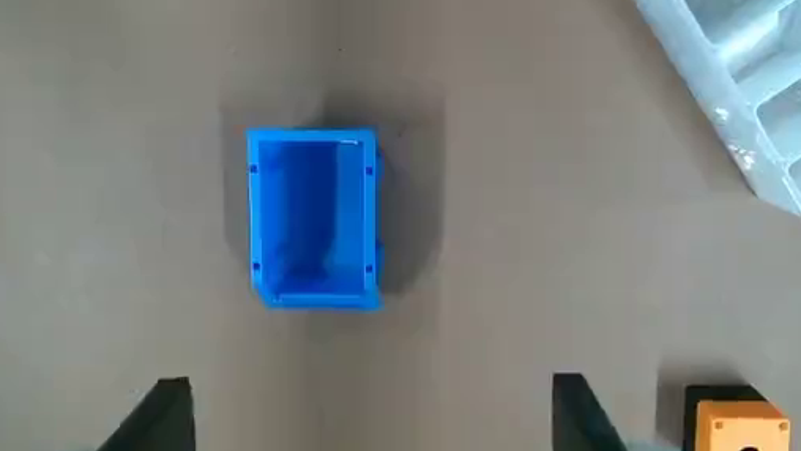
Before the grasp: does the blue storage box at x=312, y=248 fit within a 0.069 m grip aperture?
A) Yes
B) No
B) No
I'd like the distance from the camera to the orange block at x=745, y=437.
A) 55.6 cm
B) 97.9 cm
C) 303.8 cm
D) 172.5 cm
A) 55.6 cm
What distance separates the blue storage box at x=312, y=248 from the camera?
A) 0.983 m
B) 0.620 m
B) 0.620 m
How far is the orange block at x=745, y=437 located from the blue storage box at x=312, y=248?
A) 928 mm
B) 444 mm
B) 444 mm
